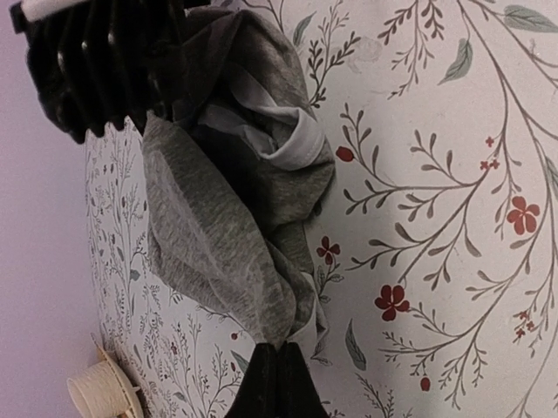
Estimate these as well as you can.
Pixel <209, 99> sits 19 cm from the camera.
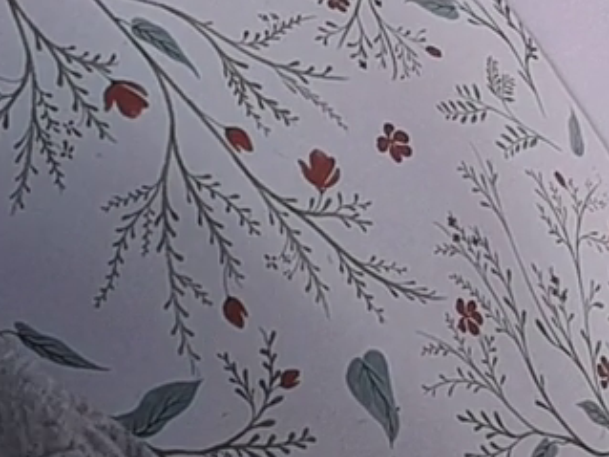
Pixel <104, 339> sits 18 cm from the camera.
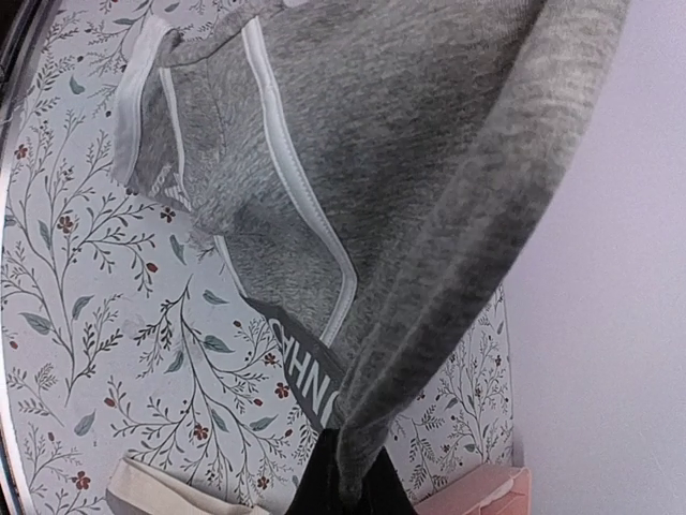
Pixel <53, 270> sits 25 cm from the camera.
